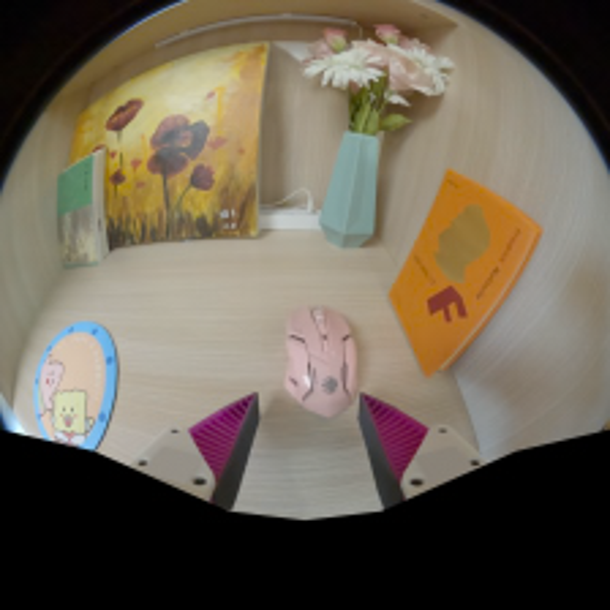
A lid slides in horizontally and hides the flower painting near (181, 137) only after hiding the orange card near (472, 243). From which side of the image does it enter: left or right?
Right
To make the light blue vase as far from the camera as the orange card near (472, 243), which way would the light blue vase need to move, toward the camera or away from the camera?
Toward the camera
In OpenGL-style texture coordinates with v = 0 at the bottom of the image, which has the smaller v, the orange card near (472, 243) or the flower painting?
The orange card
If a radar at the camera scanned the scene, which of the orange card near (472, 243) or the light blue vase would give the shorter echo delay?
The orange card
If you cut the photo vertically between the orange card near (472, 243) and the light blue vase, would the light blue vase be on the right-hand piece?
No
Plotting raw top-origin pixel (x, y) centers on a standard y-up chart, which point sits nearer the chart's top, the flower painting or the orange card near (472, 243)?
The orange card
